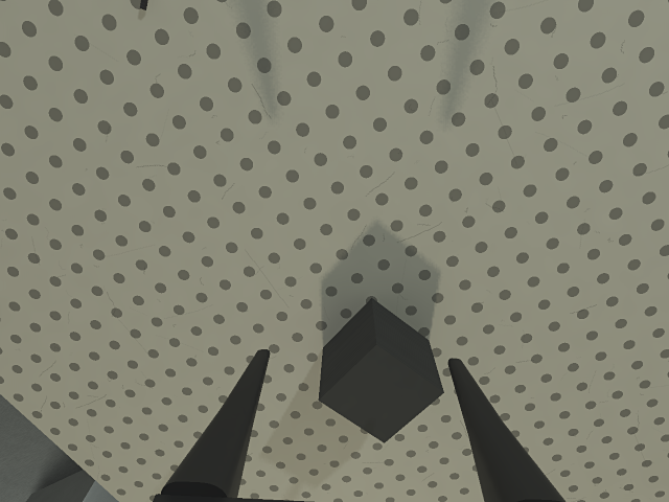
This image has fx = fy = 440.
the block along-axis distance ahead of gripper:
3.2 centimetres
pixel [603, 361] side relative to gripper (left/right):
right
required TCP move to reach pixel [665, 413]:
right 21.3 centimetres / down 10.6 centimetres / forward 7.8 centimetres
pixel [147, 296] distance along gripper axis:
8.0 centimetres
